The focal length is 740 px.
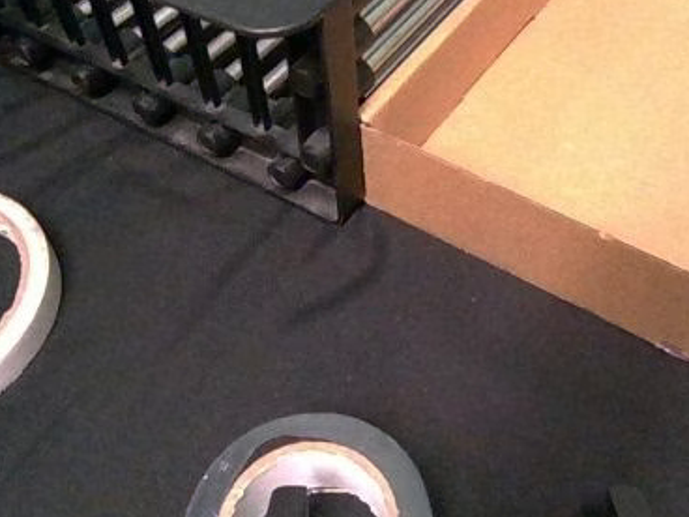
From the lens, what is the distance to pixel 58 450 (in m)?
0.217

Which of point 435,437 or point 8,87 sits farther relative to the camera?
point 8,87

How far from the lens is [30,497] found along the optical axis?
20.9 centimetres

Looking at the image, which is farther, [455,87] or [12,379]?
[455,87]

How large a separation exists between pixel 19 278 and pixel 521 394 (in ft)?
0.552

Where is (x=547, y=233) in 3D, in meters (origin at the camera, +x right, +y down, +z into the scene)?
(0.061, -0.008, 0.215)

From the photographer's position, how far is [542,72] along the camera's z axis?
302 millimetres

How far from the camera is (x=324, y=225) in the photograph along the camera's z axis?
0.854ft

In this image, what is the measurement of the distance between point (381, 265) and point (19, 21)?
181 millimetres

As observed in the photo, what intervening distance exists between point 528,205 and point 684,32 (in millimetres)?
162

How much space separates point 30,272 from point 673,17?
11.02 inches

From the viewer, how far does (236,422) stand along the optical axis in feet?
0.713

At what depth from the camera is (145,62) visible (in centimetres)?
29.2

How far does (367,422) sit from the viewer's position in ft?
0.699

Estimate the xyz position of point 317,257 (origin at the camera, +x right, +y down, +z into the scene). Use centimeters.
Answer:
(-0.9, 0.0, 25.2)

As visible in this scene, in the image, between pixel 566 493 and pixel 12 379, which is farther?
pixel 12 379

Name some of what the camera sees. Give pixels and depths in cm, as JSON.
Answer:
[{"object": "silver tape", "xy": [306, 482], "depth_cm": 19.8}]

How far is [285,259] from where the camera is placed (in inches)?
9.96
